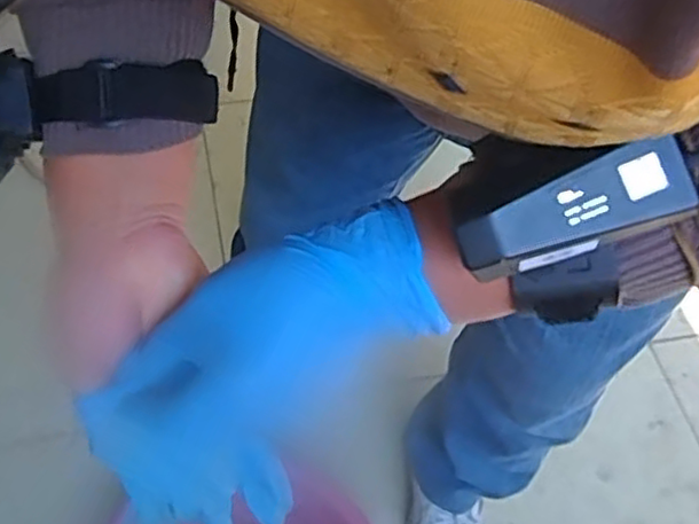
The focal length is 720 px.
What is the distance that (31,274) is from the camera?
1.22 meters

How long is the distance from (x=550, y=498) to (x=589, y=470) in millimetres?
72

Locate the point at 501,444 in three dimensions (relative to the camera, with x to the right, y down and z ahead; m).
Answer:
(0.148, 0.184, 0.770)

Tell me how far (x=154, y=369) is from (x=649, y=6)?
0.757ft

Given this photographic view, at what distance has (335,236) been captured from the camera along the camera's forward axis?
0.957 ft

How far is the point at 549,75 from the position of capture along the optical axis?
0.19 metres

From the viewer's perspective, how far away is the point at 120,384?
31.4cm

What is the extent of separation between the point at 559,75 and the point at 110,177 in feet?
0.67

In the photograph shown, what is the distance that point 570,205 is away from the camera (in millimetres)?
231

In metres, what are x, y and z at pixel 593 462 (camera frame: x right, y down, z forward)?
(0.338, 0.285, 1.104)

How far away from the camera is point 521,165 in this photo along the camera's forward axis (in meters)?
0.25

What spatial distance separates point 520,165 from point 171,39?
0.15 m

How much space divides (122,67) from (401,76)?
13.1cm

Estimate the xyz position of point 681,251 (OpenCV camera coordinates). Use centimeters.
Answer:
(11.0, -0.4, 26.6)

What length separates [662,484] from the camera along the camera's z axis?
1.12 meters

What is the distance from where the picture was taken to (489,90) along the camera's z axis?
198mm

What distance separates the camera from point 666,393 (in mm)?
1186

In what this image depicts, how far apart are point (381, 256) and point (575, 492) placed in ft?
2.98
